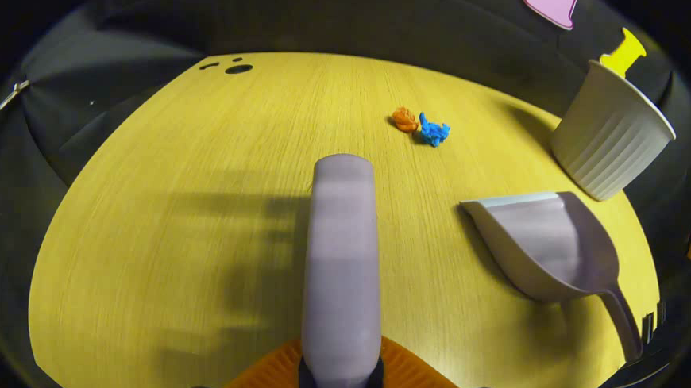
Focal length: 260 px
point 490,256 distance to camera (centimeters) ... 20
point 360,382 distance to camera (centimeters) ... 8
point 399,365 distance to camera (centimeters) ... 9
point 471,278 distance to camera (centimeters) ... 18
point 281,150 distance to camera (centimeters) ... 25
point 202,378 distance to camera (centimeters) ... 10
